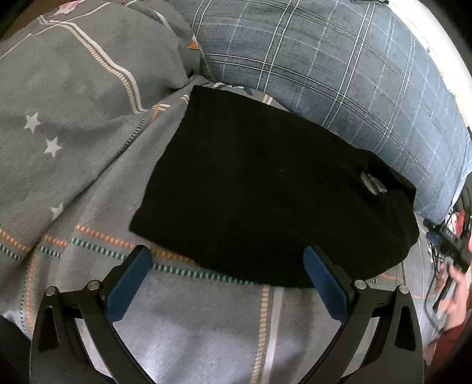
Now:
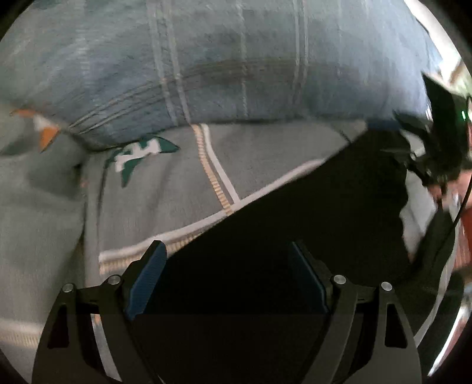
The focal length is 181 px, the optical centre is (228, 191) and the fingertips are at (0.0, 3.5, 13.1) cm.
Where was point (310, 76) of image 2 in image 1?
[343, 107]
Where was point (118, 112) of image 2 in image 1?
[233, 62]
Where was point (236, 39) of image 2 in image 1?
[308, 64]
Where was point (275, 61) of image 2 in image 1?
[325, 87]
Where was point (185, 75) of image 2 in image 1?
[275, 66]
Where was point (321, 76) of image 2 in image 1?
[352, 111]
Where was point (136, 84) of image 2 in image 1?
[251, 56]
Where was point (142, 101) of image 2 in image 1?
[249, 65]
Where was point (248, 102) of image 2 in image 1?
[300, 100]
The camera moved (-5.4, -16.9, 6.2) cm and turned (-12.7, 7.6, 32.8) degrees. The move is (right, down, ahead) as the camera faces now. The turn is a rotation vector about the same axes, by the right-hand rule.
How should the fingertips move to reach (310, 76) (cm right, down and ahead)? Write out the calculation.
In image 1: (343, 107)
Lens distortion: too large to triangulate
Estimated depth ≈ 18.8 cm
Right of the camera ≈ 10.9 cm
Down from the camera ≈ -15.2 cm
Offset = (right, down, depth) − fingertips = (10.9, -15.2, 18.8) − (0.0, 3.5, 13.1) = (10.9, -18.7, 5.7) cm
Would the fingertips close on that exact spot? no
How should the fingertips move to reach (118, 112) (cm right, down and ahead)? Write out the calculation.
In image 1: (233, 62)
Lens distortion: too large to triangulate
Estimated depth ≈ 15.0 cm
Right of the camera ≈ -11.5 cm
Down from the camera ≈ -8.2 cm
Offset = (right, down, depth) − fingertips = (-11.5, -8.2, 15.0) − (0.0, 3.5, 13.1) = (-11.5, -11.7, 1.9) cm
Would the fingertips close on that exact spot? no
